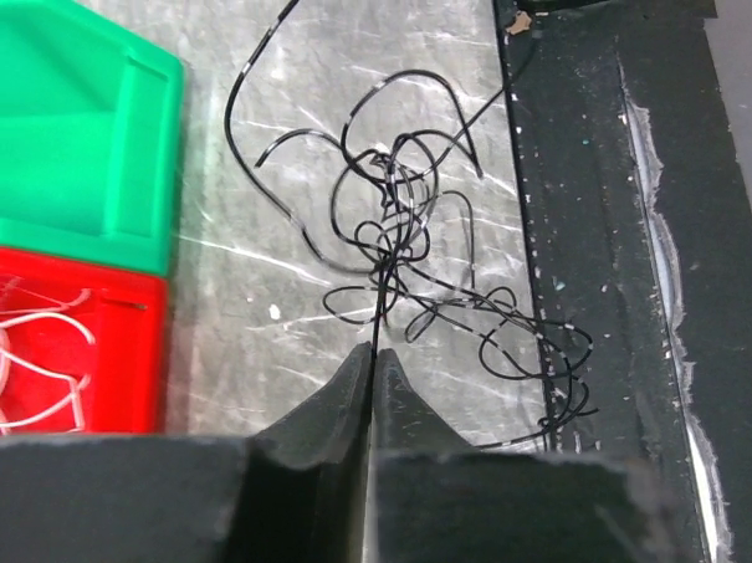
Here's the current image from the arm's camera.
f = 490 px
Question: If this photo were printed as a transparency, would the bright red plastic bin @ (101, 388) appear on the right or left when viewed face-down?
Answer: Right.

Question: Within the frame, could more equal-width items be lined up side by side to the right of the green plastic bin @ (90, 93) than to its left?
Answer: Yes.

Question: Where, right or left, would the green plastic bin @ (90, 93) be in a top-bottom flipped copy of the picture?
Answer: Left.

